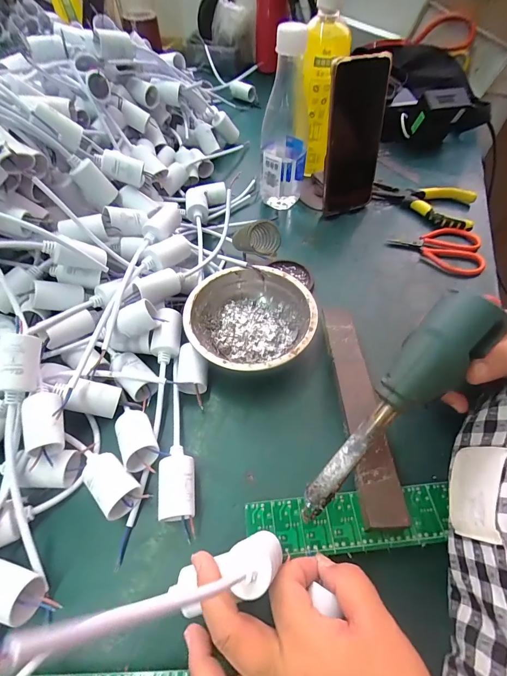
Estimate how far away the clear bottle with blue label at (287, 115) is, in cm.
41.4
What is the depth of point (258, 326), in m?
0.317
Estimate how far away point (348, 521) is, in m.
0.243
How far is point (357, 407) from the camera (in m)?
0.290
